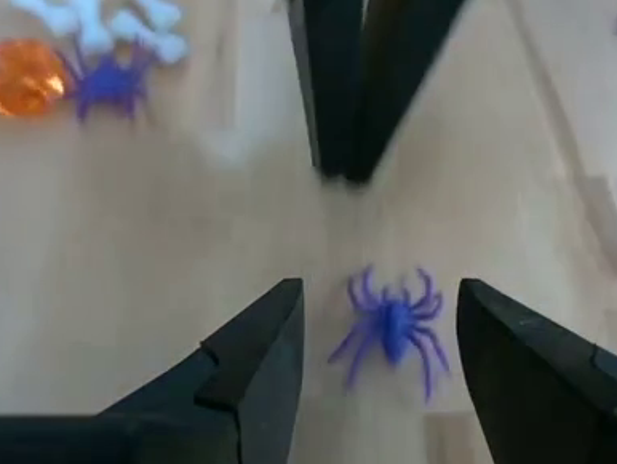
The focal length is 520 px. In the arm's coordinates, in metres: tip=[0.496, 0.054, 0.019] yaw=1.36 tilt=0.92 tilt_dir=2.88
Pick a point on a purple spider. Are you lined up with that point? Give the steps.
Purple spider: at (389, 322)
Where the gripper would land, going straight down: (380, 338)
Offset right in the picture: about 0.002 m
Offset up in the picture: about 0.004 m
Picture right, in the arm's axes = (cos(yaw), sin(yaw)) = (cos(1.36), sin(1.36)) = (0.209, 0.978)
Picture up, in the arm's axes = (-sin(yaw), cos(yaw)) = (-0.978, 0.209)
Move = offset right * picture right + offset up * picture up = 0.002 * (0.209, 0.978) + 0.004 * (-0.978, 0.209) = (-0.003, 0.003) m
Goal = tip + move = (0.496, 0.054) + (-0.003, 0.003) = (0.493, 0.057) m
Length of the move = sqrt((-0.003)^2 + 0.003^2) = 0.004 m
Lined up (within 0.02 m)? 0.004 < 0.02, so yes
